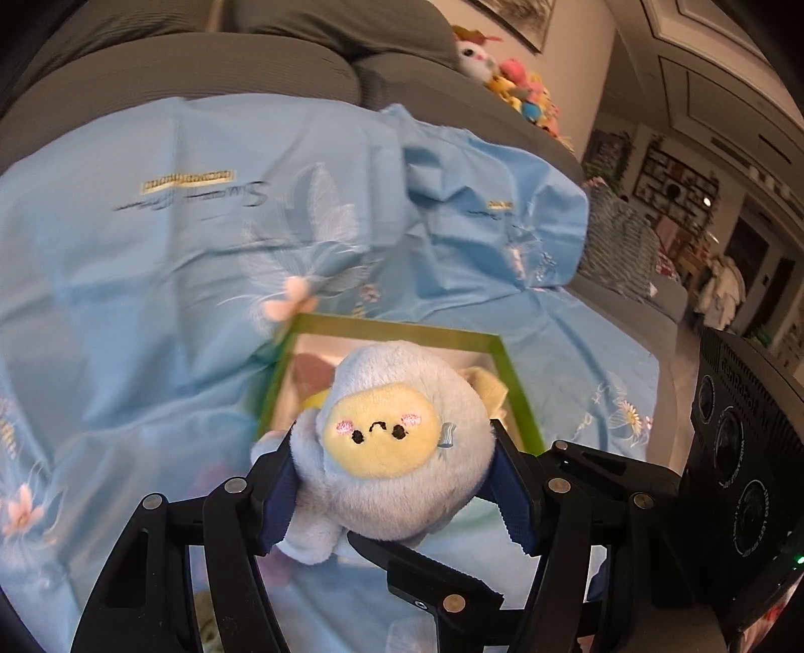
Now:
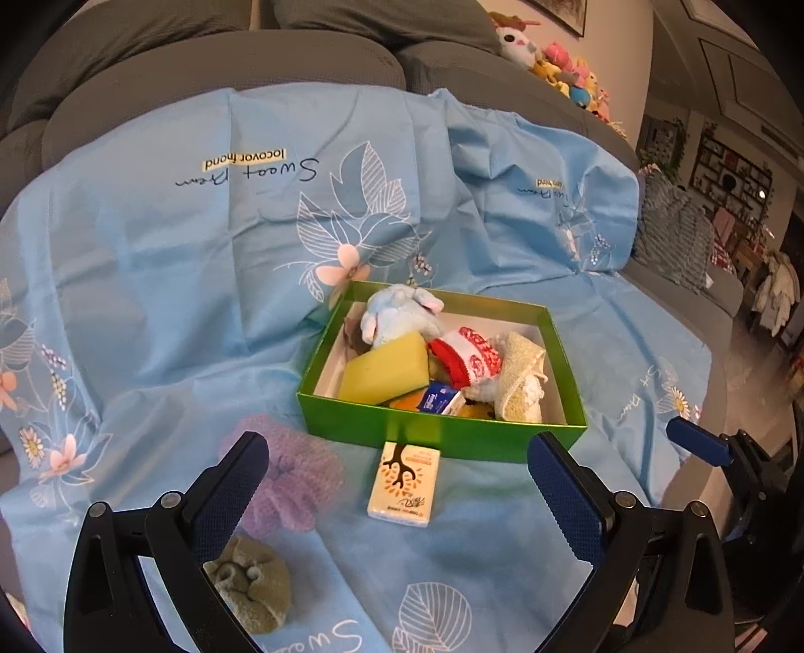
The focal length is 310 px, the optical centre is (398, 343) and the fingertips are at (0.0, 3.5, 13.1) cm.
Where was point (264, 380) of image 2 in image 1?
[214, 424]
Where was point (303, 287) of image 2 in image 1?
[250, 322]
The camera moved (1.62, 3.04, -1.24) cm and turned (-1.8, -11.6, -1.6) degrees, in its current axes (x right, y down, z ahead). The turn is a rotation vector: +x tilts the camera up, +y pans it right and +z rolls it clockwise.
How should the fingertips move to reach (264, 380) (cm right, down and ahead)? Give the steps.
Match in image 1: (214, 424)
Lens distortion: too large to triangulate
Depth by eye ≈ 33.6 cm
Right of the camera ≈ -15.6 cm
Down from the camera ≈ 4.4 cm
Offset = (right, down, depth) - fingertips = (-15.6, 4.4, 33.6) - (0.0, 3.5, 13.1) = (-15.6, 0.9, 20.5) cm
Between the fingers? no
